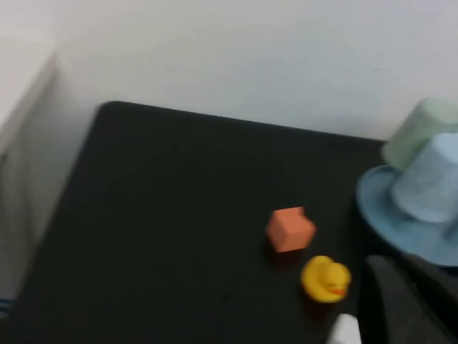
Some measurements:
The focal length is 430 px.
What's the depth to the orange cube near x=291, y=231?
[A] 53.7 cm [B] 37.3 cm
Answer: A
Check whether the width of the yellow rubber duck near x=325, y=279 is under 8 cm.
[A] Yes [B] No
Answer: A
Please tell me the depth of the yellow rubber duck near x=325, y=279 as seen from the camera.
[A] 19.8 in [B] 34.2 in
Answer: A
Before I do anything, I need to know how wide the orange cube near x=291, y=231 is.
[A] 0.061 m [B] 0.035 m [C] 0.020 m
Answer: A
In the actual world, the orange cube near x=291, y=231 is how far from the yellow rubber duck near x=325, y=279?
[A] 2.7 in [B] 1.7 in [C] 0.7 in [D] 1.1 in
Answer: A
